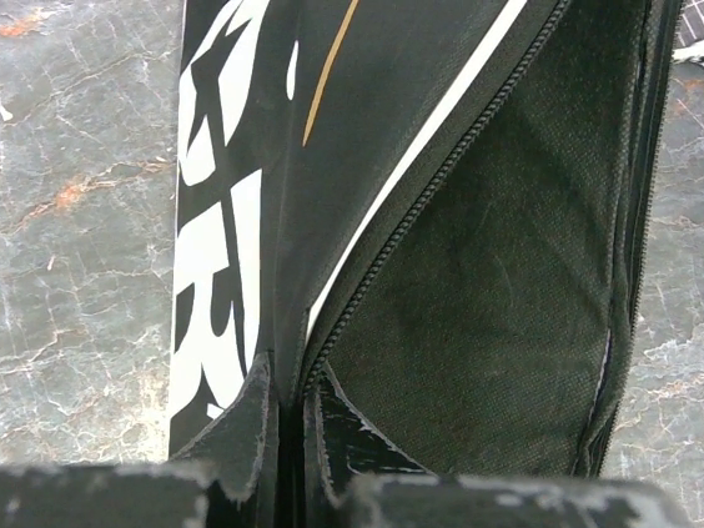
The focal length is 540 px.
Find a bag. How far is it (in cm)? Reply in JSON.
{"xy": [416, 149], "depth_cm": 10.4}
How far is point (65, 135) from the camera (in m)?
0.29
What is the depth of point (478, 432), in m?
0.27
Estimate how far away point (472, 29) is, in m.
0.10
